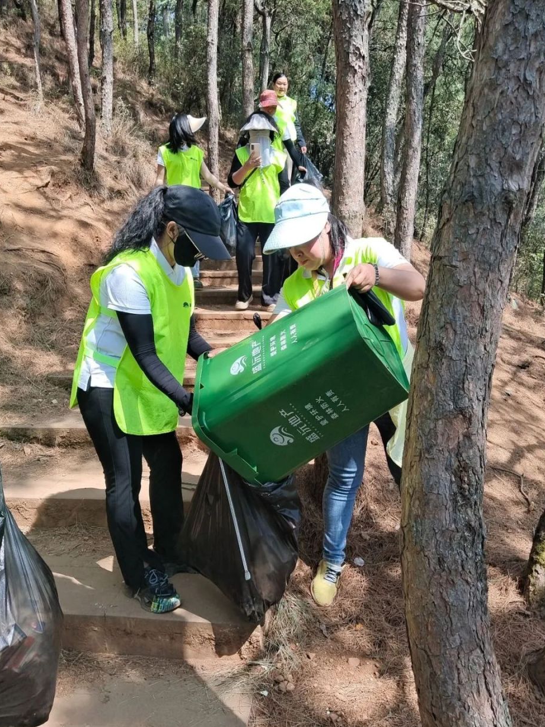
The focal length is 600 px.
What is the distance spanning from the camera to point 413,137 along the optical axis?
25.6ft

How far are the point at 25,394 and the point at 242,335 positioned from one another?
185 cm

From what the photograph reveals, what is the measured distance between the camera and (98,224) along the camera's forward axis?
664 centimetres

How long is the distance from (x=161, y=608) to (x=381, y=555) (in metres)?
1.19

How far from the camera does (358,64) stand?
3.13 m

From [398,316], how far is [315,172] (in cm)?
362

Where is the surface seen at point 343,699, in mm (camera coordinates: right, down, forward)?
(270, 1285, 2297)

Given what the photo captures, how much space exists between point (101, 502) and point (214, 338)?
2.27 metres

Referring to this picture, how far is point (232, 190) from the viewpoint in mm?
5549

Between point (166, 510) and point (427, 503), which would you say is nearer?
point (427, 503)

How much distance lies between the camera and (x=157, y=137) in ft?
44.8

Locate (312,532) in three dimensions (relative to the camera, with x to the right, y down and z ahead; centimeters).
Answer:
(20, 85, 303)

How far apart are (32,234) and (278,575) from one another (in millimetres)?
4953

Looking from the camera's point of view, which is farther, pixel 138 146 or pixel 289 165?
pixel 138 146

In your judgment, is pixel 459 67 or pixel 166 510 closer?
pixel 166 510

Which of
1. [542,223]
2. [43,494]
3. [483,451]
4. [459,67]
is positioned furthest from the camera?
[542,223]

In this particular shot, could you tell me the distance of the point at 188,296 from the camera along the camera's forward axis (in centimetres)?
235

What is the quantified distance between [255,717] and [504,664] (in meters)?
1.04

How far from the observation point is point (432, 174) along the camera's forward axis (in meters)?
22.6

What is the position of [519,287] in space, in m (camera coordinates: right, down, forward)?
(5.81, -1.79, 14.15)

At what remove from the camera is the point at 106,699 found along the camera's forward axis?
225 centimetres

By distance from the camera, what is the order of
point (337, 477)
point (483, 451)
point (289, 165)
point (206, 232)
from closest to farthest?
point (483, 451) < point (206, 232) < point (337, 477) < point (289, 165)

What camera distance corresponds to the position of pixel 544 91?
1.35 m
